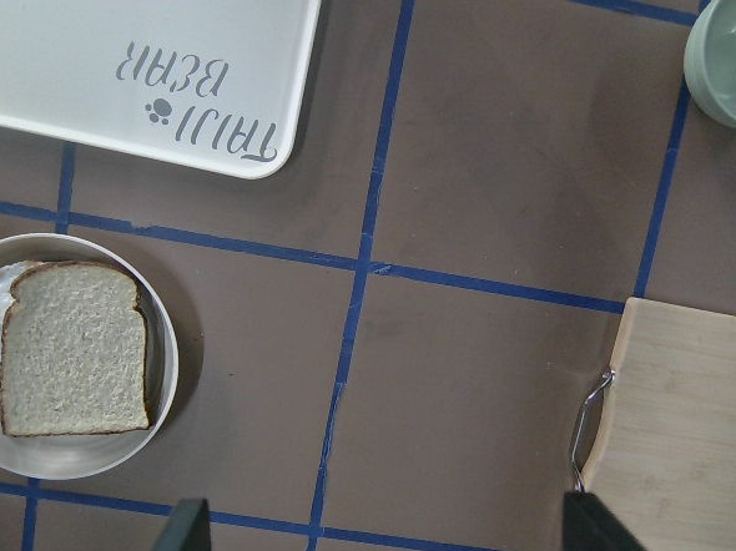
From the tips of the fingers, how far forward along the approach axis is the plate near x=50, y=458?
31.3 cm along the approach axis.
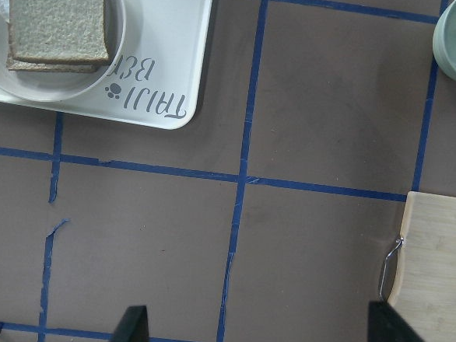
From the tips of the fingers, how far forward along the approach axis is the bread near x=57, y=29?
27.5 cm along the approach axis.
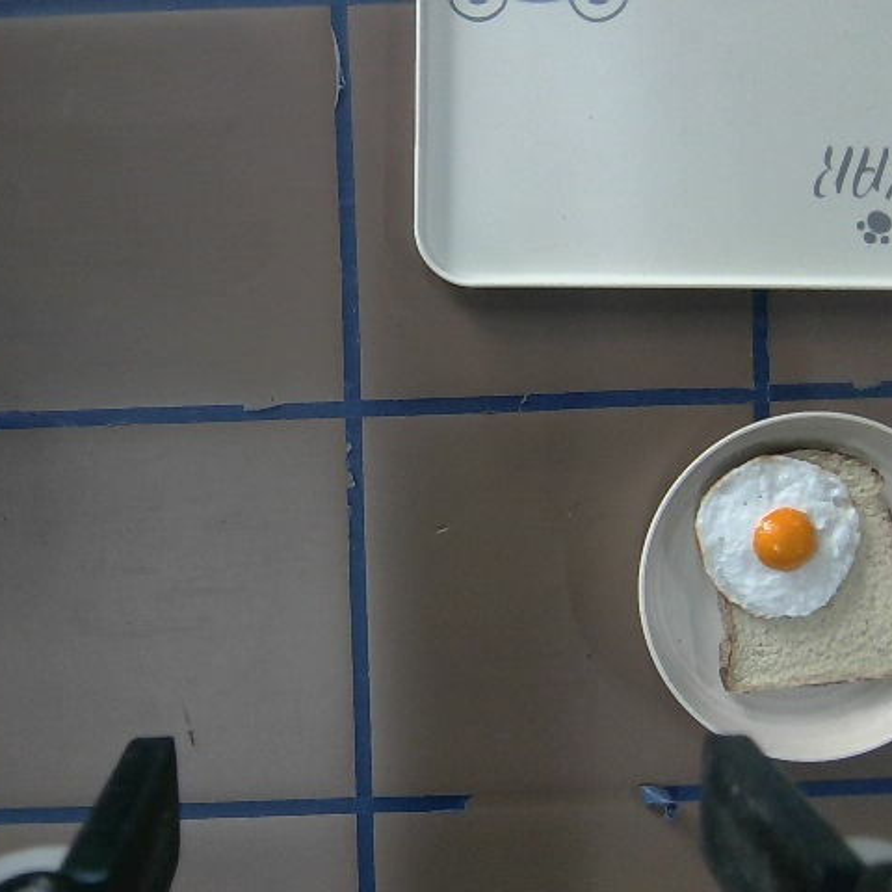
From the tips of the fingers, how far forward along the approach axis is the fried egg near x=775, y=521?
31.7 cm along the approach axis.
